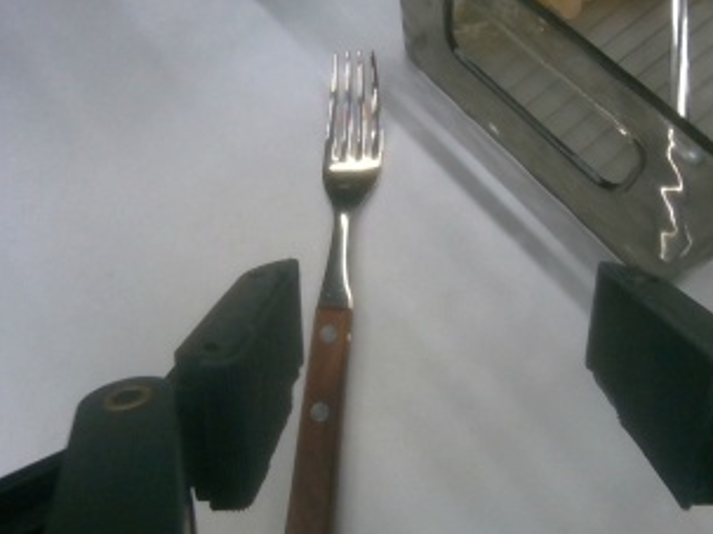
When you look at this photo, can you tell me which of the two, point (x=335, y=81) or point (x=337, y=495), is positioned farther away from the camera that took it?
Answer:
Point (x=335, y=81)
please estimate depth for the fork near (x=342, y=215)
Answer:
~0.205 m
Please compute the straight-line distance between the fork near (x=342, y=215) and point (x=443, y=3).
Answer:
~0.085 m
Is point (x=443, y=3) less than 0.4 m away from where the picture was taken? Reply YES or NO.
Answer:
YES
